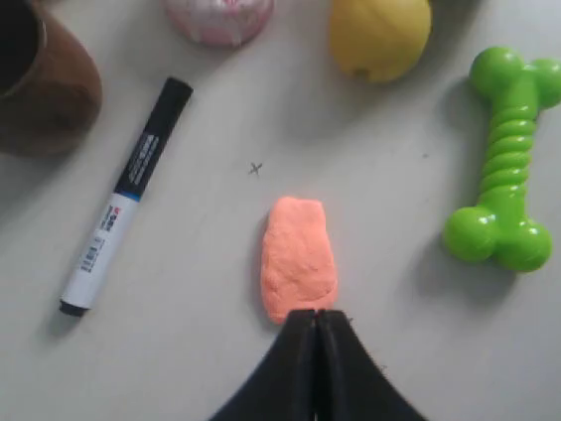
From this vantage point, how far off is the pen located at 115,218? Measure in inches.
10.6 in.
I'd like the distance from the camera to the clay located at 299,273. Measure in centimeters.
27.2 cm.
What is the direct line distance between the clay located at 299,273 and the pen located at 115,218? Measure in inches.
4.1 in.
